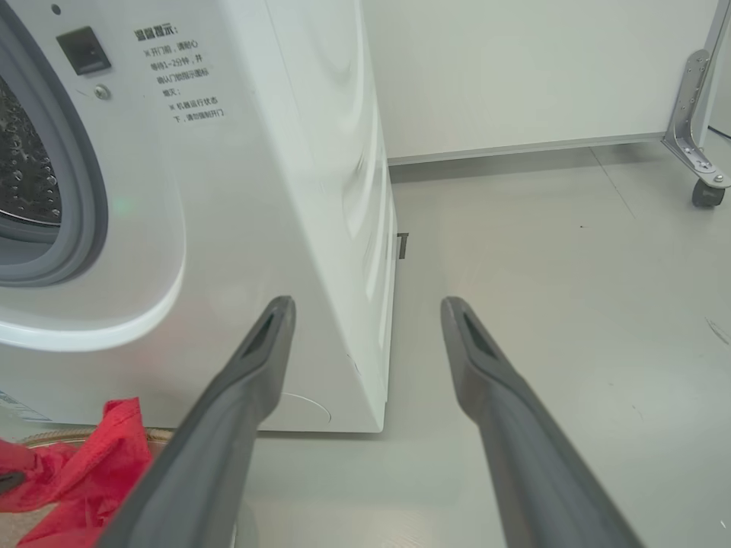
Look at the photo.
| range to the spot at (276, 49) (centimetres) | 19.2 |
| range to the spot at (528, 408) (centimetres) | 6.8 |
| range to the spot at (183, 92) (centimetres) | 17.3 |
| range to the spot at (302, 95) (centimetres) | 22.9 |
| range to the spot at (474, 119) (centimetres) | 76.0 |
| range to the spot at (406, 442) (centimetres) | 45.4 |
